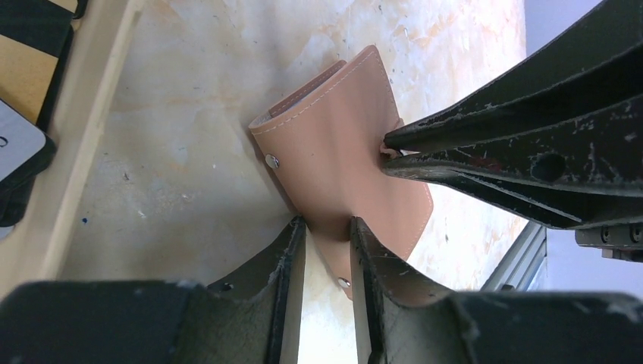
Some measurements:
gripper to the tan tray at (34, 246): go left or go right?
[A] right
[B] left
[B]
